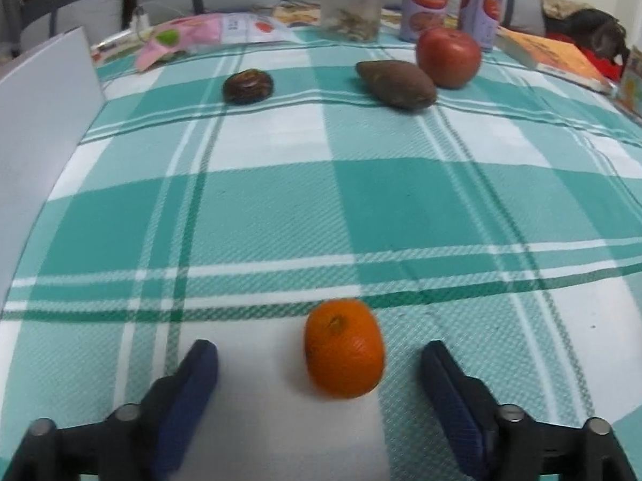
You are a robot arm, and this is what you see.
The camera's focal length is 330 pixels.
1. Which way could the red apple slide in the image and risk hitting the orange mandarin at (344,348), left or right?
left
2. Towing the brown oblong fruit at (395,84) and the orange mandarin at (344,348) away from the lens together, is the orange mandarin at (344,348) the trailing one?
yes
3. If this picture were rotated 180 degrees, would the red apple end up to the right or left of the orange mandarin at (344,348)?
left
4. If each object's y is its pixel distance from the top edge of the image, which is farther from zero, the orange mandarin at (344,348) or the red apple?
the orange mandarin
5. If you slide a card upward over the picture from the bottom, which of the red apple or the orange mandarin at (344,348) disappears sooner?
the orange mandarin
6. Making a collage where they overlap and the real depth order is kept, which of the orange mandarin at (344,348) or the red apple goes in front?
the orange mandarin
